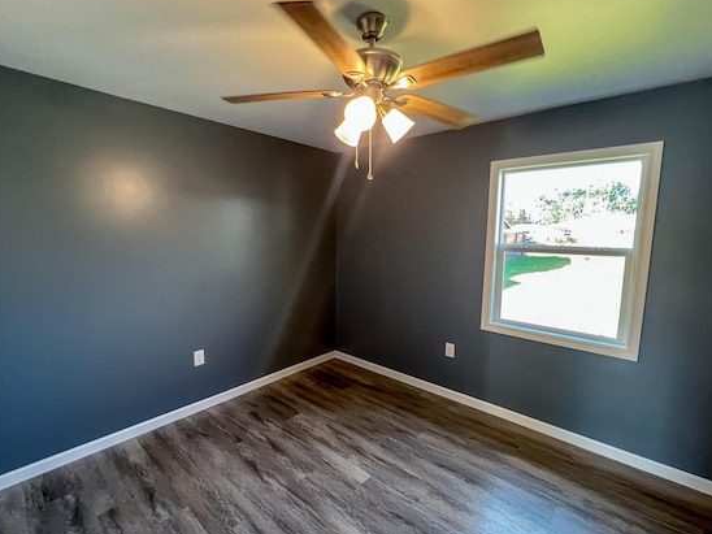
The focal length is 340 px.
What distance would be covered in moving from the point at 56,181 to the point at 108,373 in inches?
48.5

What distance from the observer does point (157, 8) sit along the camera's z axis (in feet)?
4.15

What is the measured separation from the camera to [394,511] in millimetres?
1753

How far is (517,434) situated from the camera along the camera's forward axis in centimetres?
246

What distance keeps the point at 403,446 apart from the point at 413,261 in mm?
1523

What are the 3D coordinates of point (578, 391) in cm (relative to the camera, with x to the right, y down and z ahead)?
(151, 85, 233)

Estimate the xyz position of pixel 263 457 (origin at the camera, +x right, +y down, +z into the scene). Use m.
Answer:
(-0.60, 1.22, 2.11)

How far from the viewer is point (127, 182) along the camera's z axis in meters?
2.16

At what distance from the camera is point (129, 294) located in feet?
7.28

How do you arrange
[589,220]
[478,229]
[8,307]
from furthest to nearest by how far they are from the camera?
[478,229] → [589,220] → [8,307]

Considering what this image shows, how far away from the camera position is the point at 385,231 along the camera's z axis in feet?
10.8

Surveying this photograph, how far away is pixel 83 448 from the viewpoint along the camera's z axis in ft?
6.74

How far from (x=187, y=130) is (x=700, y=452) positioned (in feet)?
12.5

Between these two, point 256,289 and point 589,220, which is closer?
point 589,220

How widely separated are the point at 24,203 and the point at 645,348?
3.69 meters

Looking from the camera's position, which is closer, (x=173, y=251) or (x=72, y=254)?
(x=72, y=254)

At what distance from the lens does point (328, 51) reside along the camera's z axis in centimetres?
115

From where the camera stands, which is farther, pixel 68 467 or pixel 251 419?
pixel 251 419

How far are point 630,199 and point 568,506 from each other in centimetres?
181

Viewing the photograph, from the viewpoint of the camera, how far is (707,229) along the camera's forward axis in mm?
1903

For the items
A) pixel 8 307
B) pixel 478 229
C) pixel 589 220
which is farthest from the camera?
pixel 478 229

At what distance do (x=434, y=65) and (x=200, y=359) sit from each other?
254 cm

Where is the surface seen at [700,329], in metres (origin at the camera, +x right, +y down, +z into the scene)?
(1.91, 0.35, 1.94)
